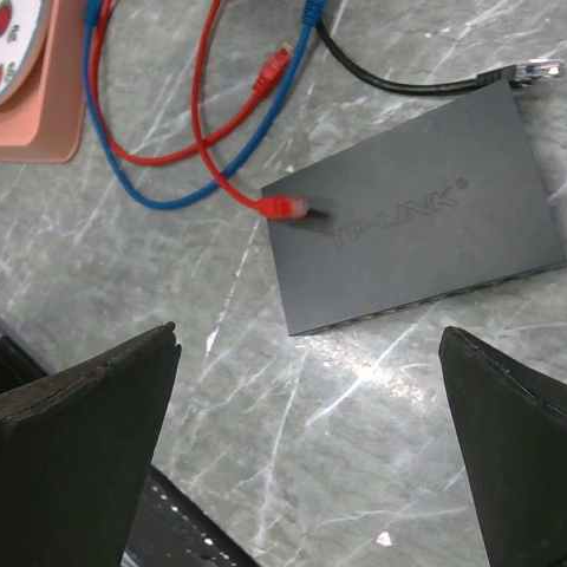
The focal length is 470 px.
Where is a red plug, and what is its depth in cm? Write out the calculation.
Pixel: (273, 70)
Opposite edges: (259, 96), (286, 43)
Size in pixels = √((286 - 259)² + (96 - 43)²) = 59 px
Actual size ≈ 4.3 cm
Distance = focal length × actual size / size in pixels = 470 × 4.3 / 59 = 34.3 cm
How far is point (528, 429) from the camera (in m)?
0.086
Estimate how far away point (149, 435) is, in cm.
12.8
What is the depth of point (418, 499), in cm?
26.5
